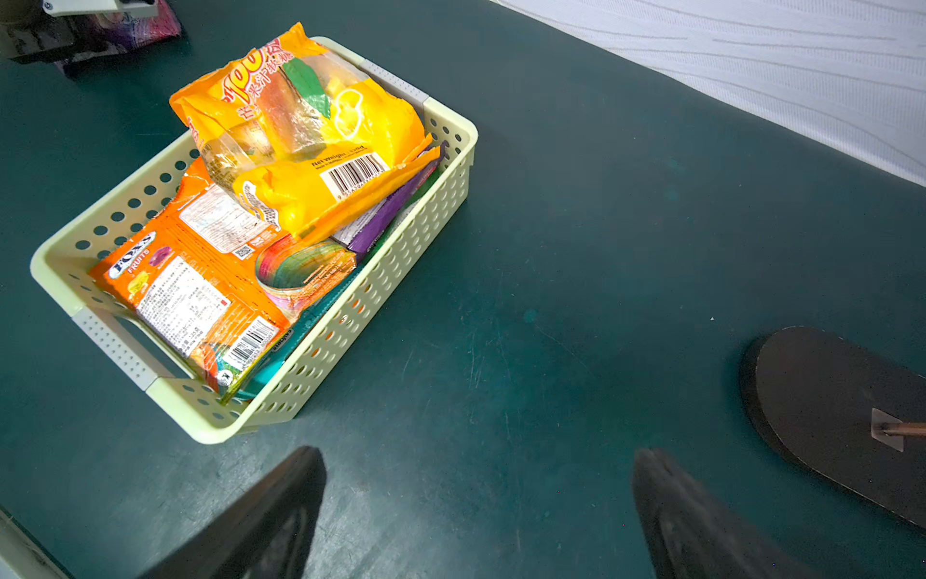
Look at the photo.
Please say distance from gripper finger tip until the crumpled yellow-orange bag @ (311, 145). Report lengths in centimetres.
~25.1 cm
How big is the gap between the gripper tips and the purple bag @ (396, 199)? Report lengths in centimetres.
~23.6 cm
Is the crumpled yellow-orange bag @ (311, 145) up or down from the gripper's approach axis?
up
